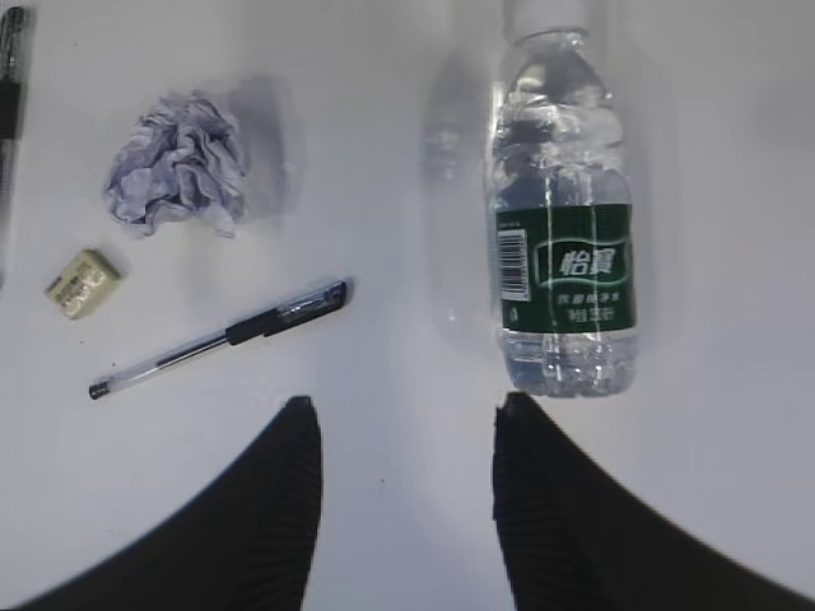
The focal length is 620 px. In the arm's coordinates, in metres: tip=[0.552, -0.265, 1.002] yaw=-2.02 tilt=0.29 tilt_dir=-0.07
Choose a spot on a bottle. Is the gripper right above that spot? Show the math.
Bottle: pixel (555, 178)
Where the gripper would land: (442, 268)
Offset right in the image ≈ 0.050 m
Offset up in the image ≈ 0.046 m
Image right, in the arm's axes = (cos(yaw), sin(yaw)) = (cos(-2.02), sin(-2.02)) = (-0.434, -0.901)
Image up, in the arm's axes = (-sin(yaw), cos(yaw)) = (0.901, -0.434)
Move = offset right * image right + offset up * image up = 0.050 * (-0.434, -0.901) + 0.046 * (0.901, -0.434) = (0.020, -0.065) m
New position = tip + move = (0.552, -0.265) + (0.020, -0.065) = (0.572, -0.330) m
Length of the move = sqrt(0.020^2 + (-0.065)^2) = 0.068 m
Lined up (within 0.02 m)? 0.068 >= 0.02, so no
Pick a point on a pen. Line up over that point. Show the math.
Pen: pixel (318, 304)
Where the gripper would land: (442, 268)
Offset right in the image ≈ -0.064 m
Offset up in the image ≈ -0.019 m
Image right, in the arm's axes = (cos(yaw), sin(yaw)) = (cos(-2.02), sin(-2.02)) = (-0.434, -0.901)
Image up, in the arm's axes = (-sin(yaw), cos(yaw)) = (0.901, -0.434)
Move = offset right * image right + offset up * image up = -0.064 * (-0.434, -0.901) + (-0.019) * (0.901, -0.434) = (0.011, 0.066) m
New position = tip + move = (0.552, -0.265) + (0.011, 0.066) = (0.563, -0.199) m
Length of the move = sqrt(0.011^2 + 0.066^2) = 0.067 m
Already lined up (within 0.02 m)? 0.067 >= 0.02, so no
